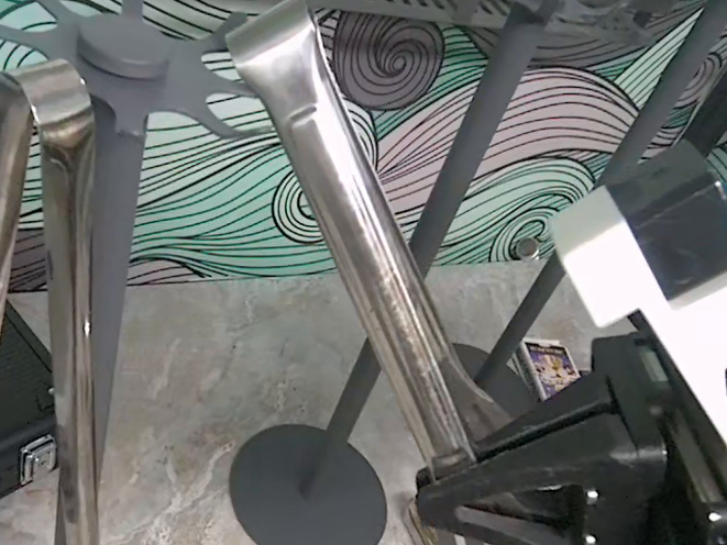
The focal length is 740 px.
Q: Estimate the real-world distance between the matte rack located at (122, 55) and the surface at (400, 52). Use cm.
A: 59.0 centimeters
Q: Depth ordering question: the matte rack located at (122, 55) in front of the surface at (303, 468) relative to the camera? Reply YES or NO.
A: YES
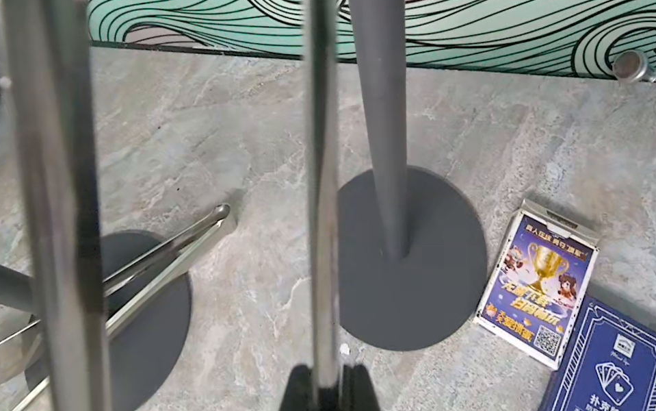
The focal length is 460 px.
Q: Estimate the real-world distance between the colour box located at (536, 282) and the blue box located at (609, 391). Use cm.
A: 7.3 centimeters
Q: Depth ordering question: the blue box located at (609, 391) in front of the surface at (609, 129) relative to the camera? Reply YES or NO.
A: YES
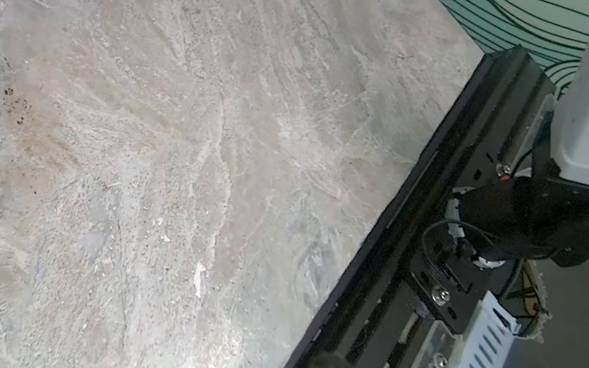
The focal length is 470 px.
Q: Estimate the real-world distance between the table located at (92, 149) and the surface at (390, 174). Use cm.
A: 30.0 centimeters
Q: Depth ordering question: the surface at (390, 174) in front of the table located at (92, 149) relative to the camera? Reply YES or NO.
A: NO
